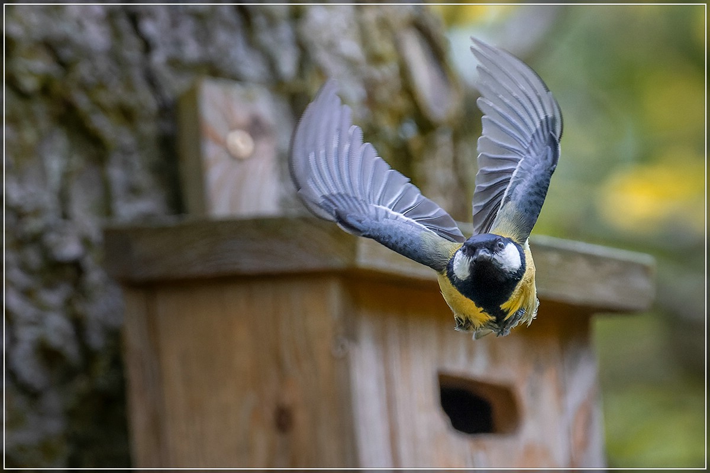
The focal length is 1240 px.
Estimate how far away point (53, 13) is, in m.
0.69
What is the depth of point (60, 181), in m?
0.69
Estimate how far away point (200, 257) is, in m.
0.60
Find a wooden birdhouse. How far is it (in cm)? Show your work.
Location: (348, 346)
Opposite edges: (126, 324), (595, 376)
Apparent size = √((595 - 126)² + (376 - 324)²) = 472 px
Real size ≈ 23.5 cm
Distance = focal length × real size / apparent size = 1240 × 23.5 / 472 = 61.7 cm
